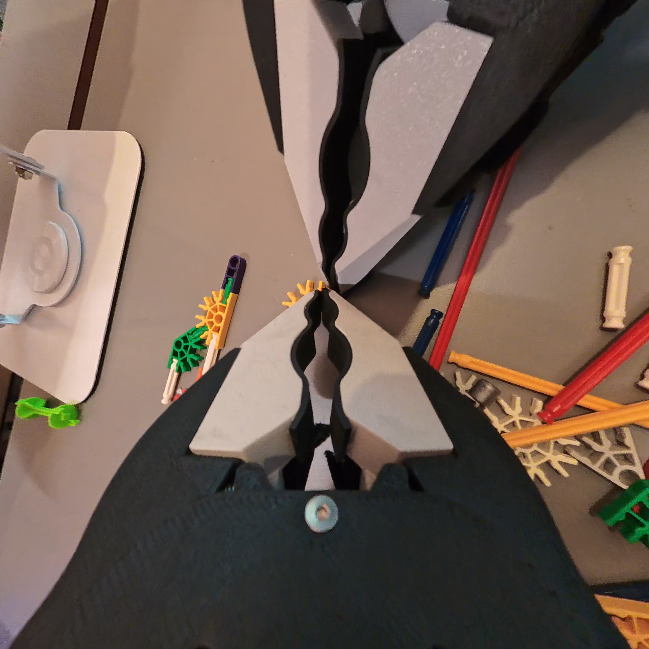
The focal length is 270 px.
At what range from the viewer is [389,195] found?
89 millimetres

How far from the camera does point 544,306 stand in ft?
0.401

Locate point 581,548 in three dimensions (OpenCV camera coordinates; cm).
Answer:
(10.8, 9.4, 11.4)

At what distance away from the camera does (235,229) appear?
0.597 ft

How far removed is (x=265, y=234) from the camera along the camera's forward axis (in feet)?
0.569

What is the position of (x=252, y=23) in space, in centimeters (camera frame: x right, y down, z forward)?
(-2.2, -9.3, 8.4)

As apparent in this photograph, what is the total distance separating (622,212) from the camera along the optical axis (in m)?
0.114

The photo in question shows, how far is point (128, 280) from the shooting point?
21.5 cm

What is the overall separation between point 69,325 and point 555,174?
1.134 ft

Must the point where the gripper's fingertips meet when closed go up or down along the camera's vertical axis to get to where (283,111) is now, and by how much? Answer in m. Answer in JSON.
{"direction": "up", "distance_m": 0.058}

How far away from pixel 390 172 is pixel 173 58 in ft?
0.779

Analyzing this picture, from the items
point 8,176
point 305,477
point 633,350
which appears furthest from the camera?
point 8,176

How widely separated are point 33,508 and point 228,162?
1.126 feet

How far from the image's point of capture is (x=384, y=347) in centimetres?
9.5

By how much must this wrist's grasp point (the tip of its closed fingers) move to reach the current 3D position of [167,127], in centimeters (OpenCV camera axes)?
(-11.9, -13.3, 5.4)

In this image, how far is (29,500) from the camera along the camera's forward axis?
247 mm

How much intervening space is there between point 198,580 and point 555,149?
18.9 centimetres

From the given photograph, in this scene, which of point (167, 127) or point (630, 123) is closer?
point (630, 123)

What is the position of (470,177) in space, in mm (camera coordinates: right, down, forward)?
(71, -72, 133)

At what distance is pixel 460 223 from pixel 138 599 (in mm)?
158

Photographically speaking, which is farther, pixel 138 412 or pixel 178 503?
pixel 138 412

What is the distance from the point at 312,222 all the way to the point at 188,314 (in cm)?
12.5

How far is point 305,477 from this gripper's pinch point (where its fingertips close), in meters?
0.104

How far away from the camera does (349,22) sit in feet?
0.253

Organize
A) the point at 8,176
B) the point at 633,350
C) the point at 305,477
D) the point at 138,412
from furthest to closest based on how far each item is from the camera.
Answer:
the point at 8,176 > the point at 138,412 > the point at 305,477 > the point at 633,350

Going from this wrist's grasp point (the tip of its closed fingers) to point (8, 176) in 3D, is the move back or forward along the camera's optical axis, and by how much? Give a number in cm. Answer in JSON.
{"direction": "forward", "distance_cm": 12.8}
